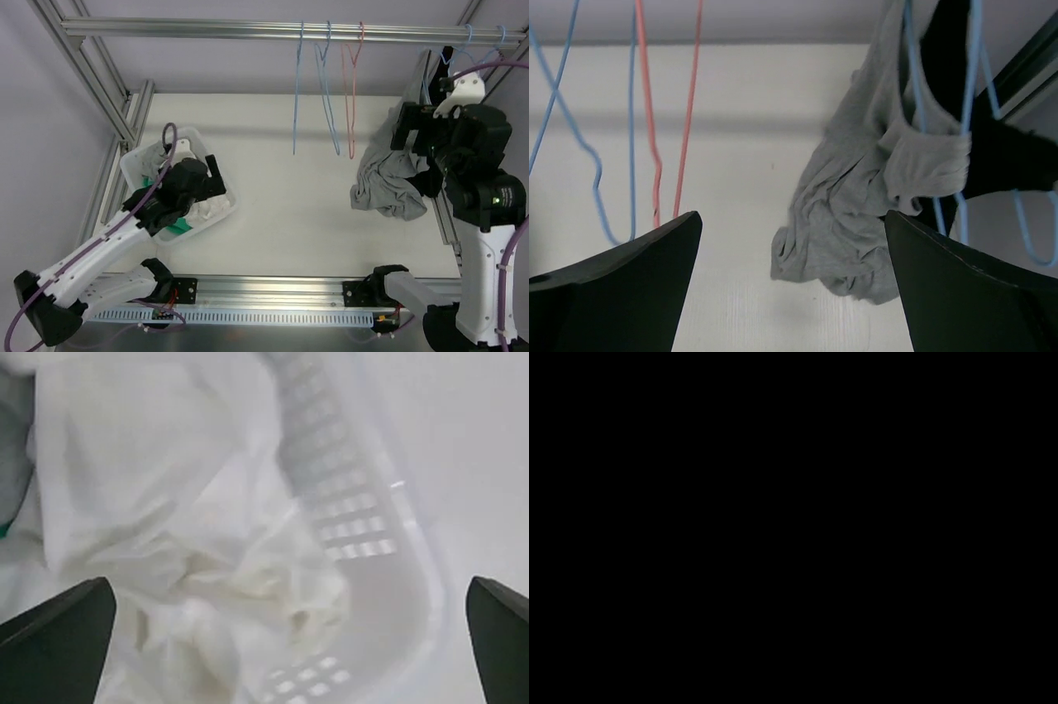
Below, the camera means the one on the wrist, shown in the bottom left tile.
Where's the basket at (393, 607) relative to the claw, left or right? To grasp the basket at (393, 607), the jaws have to slide right.
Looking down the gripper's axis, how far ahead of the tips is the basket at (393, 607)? Moving straight along its axis, the tool tip reaches the level of the basket at (393, 607) after 5 cm.
